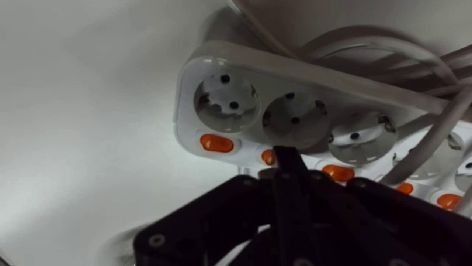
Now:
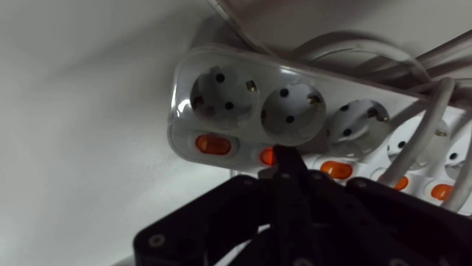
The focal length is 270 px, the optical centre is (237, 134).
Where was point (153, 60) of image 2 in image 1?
[166, 52]
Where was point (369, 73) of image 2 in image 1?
[386, 71]
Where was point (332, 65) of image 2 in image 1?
[345, 62]
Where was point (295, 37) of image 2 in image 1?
[308, 32]
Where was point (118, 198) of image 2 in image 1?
[135, 177]
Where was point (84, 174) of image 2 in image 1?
[106, 153]
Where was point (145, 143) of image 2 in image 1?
[159, 130]
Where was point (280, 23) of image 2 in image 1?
[293, 16]
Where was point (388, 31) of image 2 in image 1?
[412, 25]
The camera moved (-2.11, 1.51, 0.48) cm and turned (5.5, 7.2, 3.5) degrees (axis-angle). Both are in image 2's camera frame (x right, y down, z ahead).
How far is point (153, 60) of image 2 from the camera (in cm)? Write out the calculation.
In image 1: (166, 52)
Lens distortion: small
With the camera's turn undone = (166, 52) rotated by (-5.5, -7.2, -3.5) degrees = (126, 82)
Shift in x = 126 − 153 = -27 px
Pixels from centre = 126 − 237 = -111 px
Depth = (focal length × move right − pixels from centre × move ahead) ÷ shift = (270 × (-2.11) − (-111) × 0.48) ÷ (-27) = (-569.7 − (-53.28)) ÷ (-27) = -516.42 ÷ (-27) = 19.1 cm
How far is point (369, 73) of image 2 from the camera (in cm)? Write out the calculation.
In image 1: (386, 71)
Lens distortion: small
With the camera's turn undone = (386, 71) rotated by (-5.5, -7.2, -3.5) degrees = (339, 93)
Shift in x = 339 − 369 = -30 px
Pixels from centre = 339 − 237 = 102 px
Depth = (focal length × move right − pixels from centre × move ahead) ÷ shift = (270 × (-2.11) − 102 × 0.48) ÷ (-30) = (-569.7 − 48.96) ÷ (-30) = -618.66 ÷ (-30) = 20.6 cm
